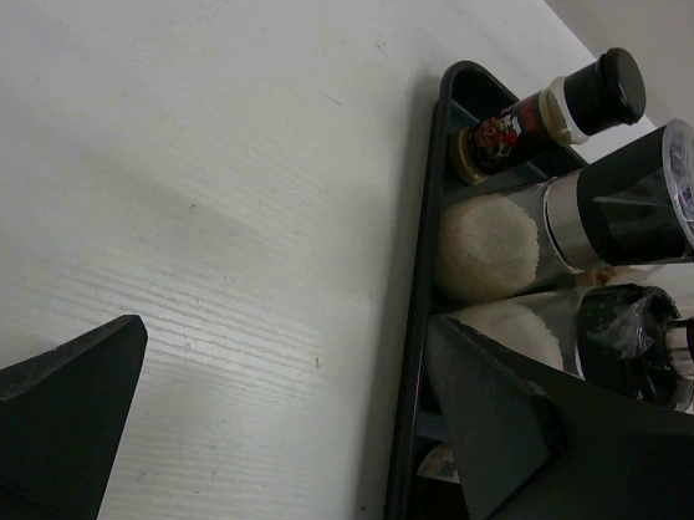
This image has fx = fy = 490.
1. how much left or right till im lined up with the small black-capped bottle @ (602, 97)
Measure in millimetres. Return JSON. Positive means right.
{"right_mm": 164}
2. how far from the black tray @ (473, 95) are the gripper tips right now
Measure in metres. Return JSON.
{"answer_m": 0.272}
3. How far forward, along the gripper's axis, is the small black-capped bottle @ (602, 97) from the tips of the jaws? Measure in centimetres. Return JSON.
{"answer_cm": 14.9}
